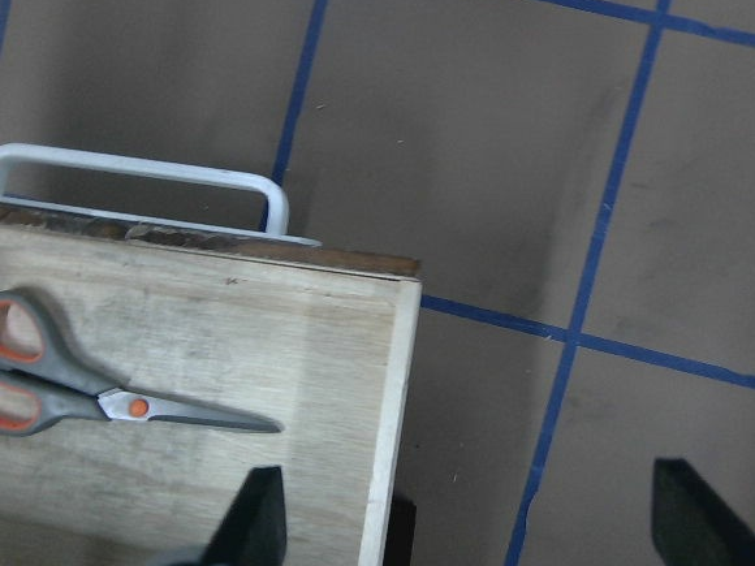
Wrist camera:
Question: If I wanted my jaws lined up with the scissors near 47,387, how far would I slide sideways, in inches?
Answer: Left 8.9 in

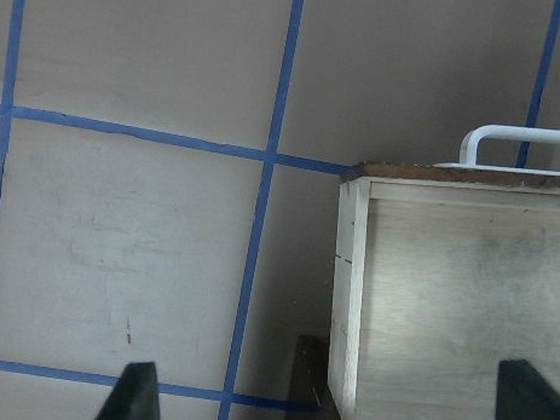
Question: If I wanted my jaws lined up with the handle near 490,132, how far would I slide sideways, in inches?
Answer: Right 4.8 in

